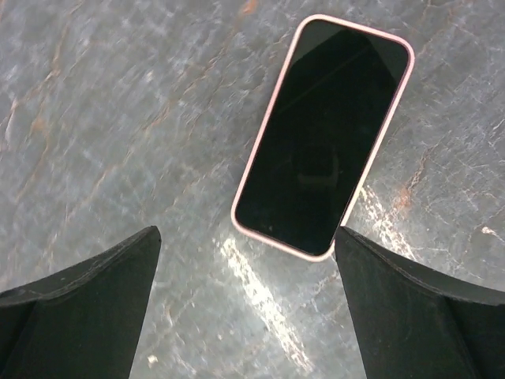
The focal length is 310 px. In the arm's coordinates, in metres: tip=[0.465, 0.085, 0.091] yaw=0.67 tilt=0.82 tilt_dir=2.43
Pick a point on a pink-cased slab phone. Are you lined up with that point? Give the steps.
Pink-cased slab phone: pixel (323, 17)
Spot straight below the gripper: (267, 215)
Offset right in the picture ≈ 0.037 m
Offset up in the picture ≈ 0.126 m
Picture right, in the arm's axes = (cos(yaw), sin(yaw)) = (cos(0.67), sin(0.67)) = (0.784, 0.621)
Picture up, in the arm's axes = (-sin(yaw), cos(yaw)) = (-0.621, 0.784)
Move = offset right × picture right + offset up × picture up = 0.037 × (0.784, 0.621) + 0.126 × (-0.621, 0.784) = (-0.049, 0.122) m
Target = tip + move = (0.465, 0.085) + (-0.049, 0.122) = (0.416, 0.207) m
Length of the move = √((-0.049)² + 0.122²) = 0.131 m
Lined up (within 0.02 m)? 0.131 ≥ 0.02, so no
